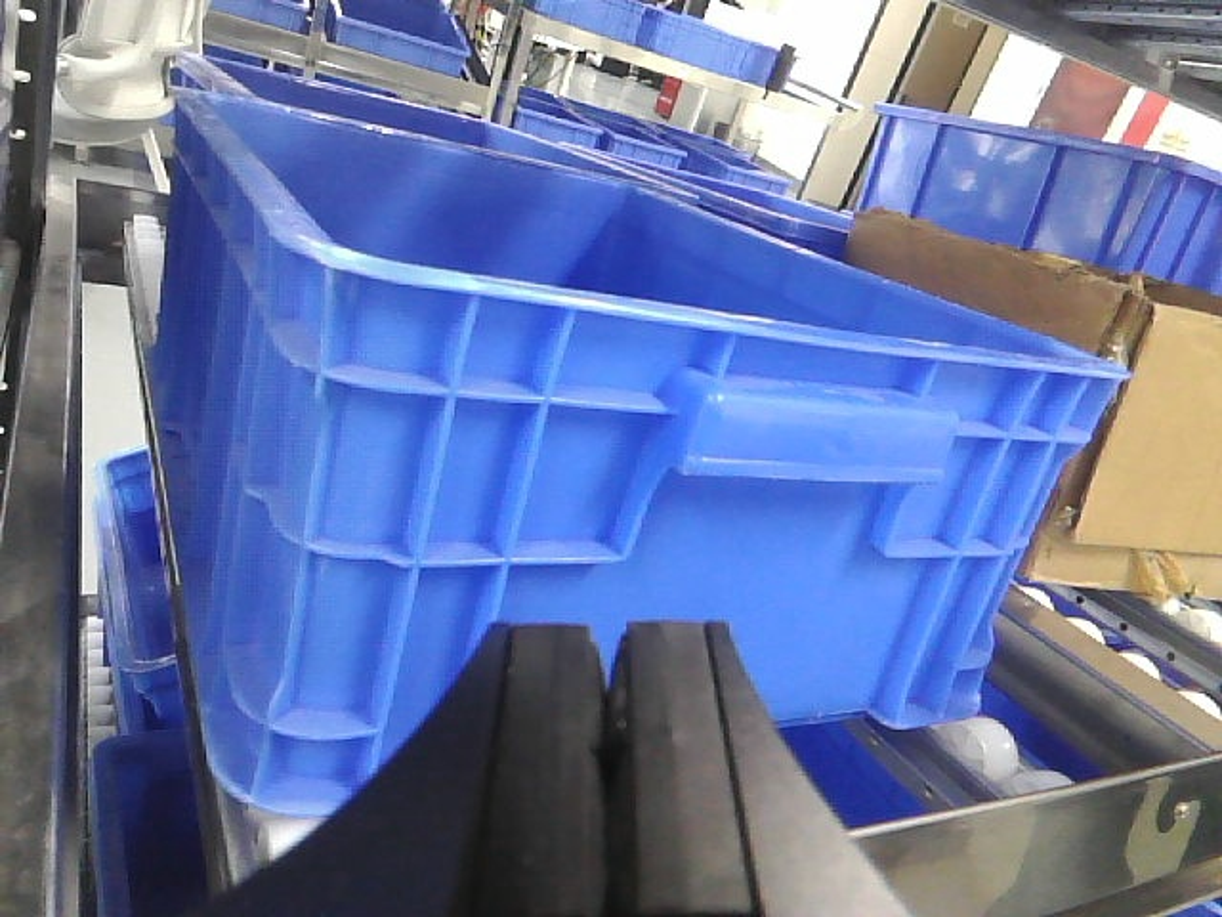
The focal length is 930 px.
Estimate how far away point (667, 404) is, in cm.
27.2
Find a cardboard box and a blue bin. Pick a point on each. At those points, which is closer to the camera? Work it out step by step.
Cardboard box: pixel (1127, 423), depth ≈ 57.2 cm
Blue bin: pixel (575, 440), depth ≈ 27.0 cm
Comparison: 27.0 < 57.2
Closer to the camera: blue bin
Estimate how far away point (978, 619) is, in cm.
38.6
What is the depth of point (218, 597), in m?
0.307
